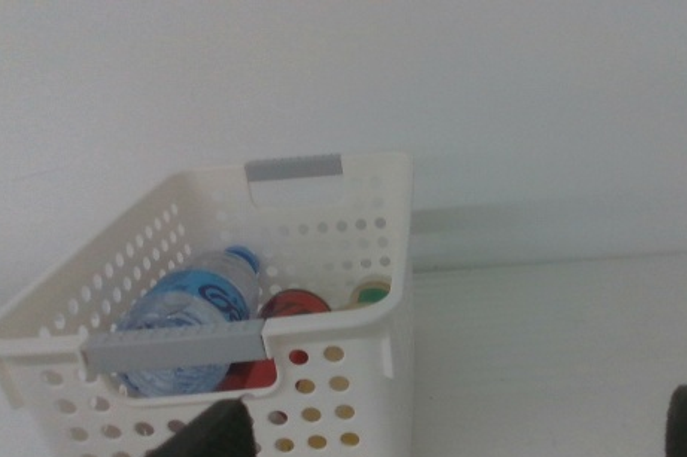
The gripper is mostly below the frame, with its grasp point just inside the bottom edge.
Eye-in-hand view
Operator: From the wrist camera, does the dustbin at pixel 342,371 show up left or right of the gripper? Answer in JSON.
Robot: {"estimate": "left"}
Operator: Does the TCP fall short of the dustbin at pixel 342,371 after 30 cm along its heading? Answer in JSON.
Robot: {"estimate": false}
